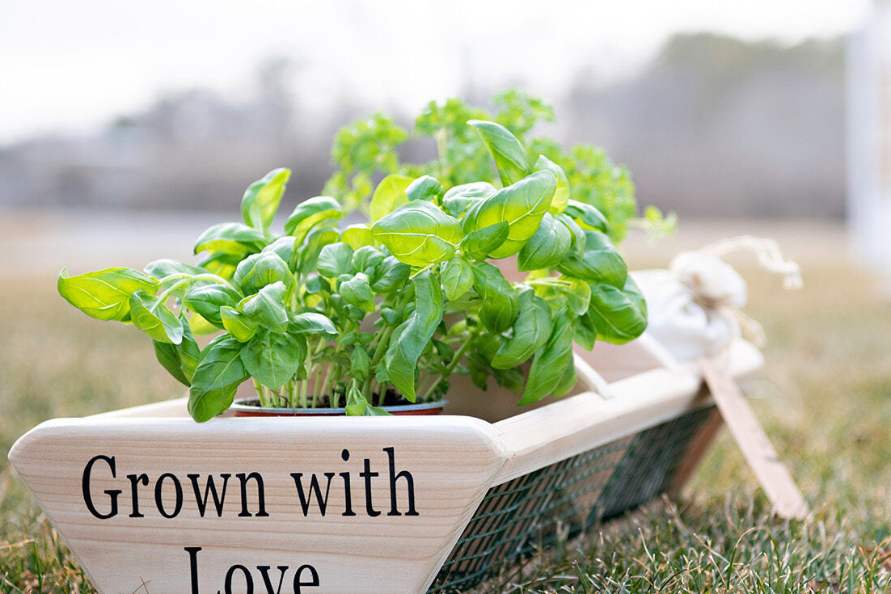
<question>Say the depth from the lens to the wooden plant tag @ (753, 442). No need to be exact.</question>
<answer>Around 42 inches.</answer>
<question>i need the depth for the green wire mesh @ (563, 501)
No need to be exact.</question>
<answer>It's about 38 inches away.</answer>
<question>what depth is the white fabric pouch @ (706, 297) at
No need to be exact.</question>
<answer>Roughly 43 inches from the viewpoint.</answer>
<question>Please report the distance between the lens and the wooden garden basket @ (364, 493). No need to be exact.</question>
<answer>32 inches, roughly.</answer>
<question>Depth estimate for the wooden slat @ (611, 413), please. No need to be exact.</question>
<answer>I'd estimate 36 inches.</answer>
